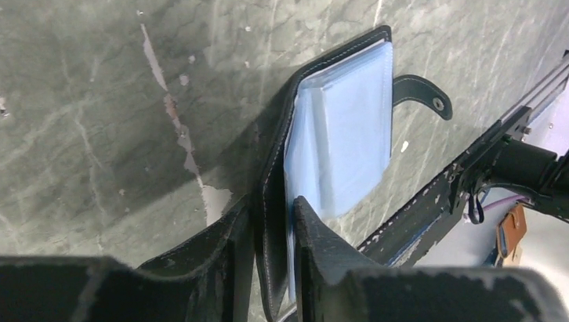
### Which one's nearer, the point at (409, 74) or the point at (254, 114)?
The point at (254, 114)

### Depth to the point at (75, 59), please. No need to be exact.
111 millimeters

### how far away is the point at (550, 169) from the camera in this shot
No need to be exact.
380 millimeters

